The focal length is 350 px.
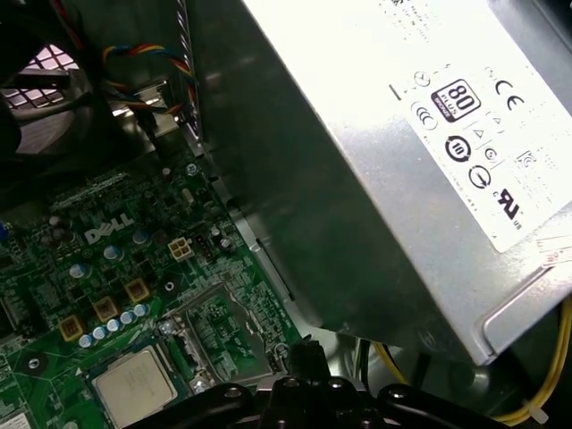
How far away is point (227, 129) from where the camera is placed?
0.153m

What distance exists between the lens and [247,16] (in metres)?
0.085

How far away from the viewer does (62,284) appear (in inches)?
7.47

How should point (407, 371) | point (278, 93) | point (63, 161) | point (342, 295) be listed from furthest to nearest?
point (407, 371) > point (63, 161) > point (342, 295) > point (278, 93)

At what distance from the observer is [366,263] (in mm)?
95

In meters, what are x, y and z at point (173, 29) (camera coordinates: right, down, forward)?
(-0.046, -0.077, 0.143)

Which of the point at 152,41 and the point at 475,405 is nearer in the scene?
the point at 152,41

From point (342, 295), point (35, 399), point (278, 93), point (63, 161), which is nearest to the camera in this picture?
point (278, 93)

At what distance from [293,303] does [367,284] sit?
0.118 m

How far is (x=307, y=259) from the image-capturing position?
0.147 metres

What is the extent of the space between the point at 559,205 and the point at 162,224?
18.5cm

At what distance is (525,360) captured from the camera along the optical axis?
0.693 feet

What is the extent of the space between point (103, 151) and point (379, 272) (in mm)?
125

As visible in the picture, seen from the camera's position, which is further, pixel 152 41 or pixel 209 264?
pixel 209 264

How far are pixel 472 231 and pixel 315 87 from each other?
0.048 meters

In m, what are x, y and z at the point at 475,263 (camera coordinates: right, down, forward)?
(0.041, 0.010, 0.077)

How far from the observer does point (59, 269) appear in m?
0.191

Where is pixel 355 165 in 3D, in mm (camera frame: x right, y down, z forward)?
(15, -12, 78)

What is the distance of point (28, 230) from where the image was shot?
193 millimetres

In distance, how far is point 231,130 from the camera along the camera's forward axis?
14.9cm

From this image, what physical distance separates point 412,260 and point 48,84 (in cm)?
15.0

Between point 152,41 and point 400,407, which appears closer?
point 400,407

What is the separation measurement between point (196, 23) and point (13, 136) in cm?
7.1
